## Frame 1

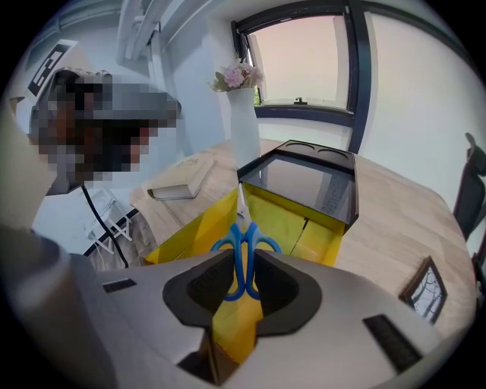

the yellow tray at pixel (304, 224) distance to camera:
0.188 m.
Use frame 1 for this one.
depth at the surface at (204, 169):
0.362 m.
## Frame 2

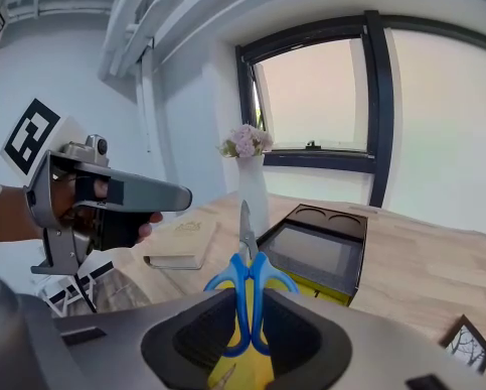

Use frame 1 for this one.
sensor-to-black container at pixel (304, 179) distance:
0.200 m.
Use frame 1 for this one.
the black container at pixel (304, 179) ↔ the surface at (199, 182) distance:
0.276 m.
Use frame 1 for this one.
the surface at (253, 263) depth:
0.102 m.
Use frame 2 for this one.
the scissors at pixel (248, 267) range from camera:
0.116 m.
